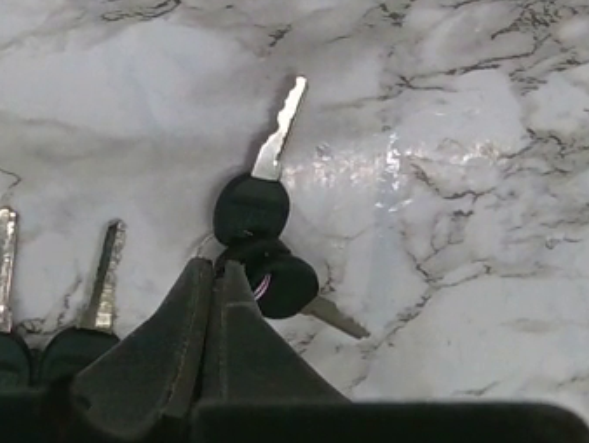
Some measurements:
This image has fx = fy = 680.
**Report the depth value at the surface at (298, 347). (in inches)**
Somewhere near 9.1 inches.

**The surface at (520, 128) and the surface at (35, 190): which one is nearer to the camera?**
The closer one is the surface at (35, 190).

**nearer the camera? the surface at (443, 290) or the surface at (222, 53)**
The surface at (222, 53) is the nearer one.

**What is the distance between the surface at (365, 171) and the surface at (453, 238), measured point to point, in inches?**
1.6 inches or so.

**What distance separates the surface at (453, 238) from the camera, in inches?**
The camera is 9.0 inches from the surface at (453, 238).

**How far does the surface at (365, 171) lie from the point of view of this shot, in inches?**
Roughly 8.4 inches.

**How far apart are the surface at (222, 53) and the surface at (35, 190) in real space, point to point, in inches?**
Around 2.6 inches, point to point.

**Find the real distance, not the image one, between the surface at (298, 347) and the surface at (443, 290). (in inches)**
My estimate is 2.1 inches.

